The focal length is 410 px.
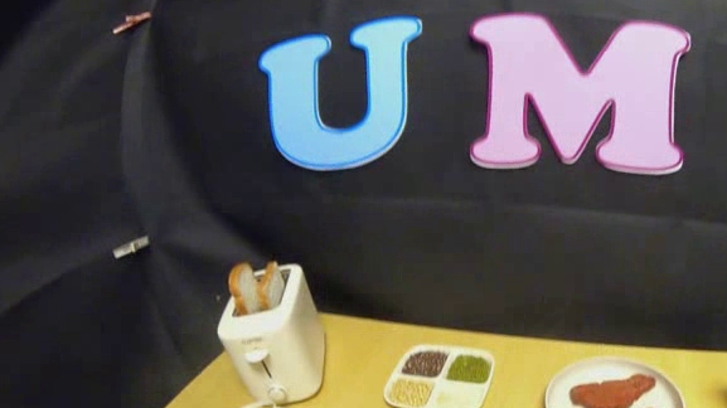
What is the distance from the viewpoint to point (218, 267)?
3.227 feet

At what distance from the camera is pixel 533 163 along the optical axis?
623 millimetres

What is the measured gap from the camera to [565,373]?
475 millimetres

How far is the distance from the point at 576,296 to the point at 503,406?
0.29 metres

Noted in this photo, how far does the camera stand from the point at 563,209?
616 millimetres

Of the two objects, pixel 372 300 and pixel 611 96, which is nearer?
pixel 611 96

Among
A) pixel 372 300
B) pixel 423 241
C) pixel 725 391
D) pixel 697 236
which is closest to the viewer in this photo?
pixel 725 391

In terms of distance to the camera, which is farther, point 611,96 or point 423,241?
point 423,241

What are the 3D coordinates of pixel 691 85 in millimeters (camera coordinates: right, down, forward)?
(466, -255, 479)

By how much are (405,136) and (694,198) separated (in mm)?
500

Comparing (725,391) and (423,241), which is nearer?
(725,391)

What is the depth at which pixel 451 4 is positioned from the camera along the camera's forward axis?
61.8 cm

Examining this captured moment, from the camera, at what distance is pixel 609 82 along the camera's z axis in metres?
0.54

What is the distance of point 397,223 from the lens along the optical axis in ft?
2.48

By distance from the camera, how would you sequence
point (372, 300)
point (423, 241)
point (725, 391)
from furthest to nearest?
point (372, 300), point (423, 241), point (725, 391)

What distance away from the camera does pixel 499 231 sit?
0.67 m

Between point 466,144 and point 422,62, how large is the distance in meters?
0.18

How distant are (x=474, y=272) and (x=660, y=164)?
1.284ft

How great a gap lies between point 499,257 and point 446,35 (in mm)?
453

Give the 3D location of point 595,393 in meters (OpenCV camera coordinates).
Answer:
(0.293, 0.285, 0.423)

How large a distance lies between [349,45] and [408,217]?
38.2cm

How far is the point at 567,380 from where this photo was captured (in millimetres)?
470

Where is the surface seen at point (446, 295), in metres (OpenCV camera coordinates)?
(0.155, 0.197, 0.750)
